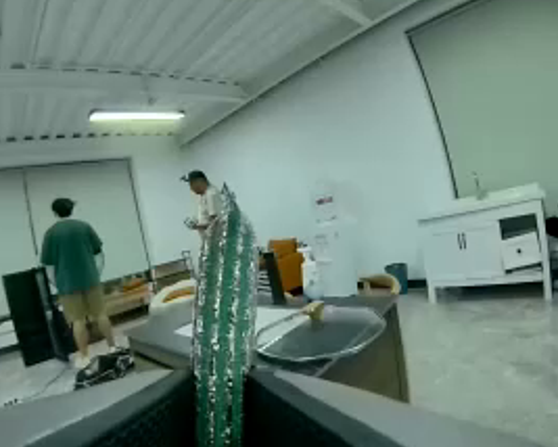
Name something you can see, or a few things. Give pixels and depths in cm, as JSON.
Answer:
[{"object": "lid", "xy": [312, 333], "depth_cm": 74.8}]

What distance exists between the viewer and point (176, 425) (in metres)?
0.086

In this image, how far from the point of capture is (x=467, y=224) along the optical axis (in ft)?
7.977

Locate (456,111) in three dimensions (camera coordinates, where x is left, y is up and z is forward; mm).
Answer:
(-1779, 1076, 2886)

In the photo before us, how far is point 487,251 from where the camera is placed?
2349 mm

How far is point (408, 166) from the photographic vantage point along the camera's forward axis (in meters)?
3.195

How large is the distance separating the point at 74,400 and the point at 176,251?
5405 mm

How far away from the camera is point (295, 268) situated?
12.896 ft

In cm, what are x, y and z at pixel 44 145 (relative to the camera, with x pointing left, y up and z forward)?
(336.2, 114.6, 370.7)

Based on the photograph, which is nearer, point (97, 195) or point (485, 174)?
point (485, 174)

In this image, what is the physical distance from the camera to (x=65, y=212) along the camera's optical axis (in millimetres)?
2674

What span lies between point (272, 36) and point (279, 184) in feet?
6.199

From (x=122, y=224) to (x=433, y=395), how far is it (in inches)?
182.05

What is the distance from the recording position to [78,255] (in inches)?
101.94

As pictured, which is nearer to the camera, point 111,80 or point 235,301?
point 235,301

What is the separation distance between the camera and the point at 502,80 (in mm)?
2553

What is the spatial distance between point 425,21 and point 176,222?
4.573 metres

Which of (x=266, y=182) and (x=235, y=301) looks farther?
(x=266, y=182)
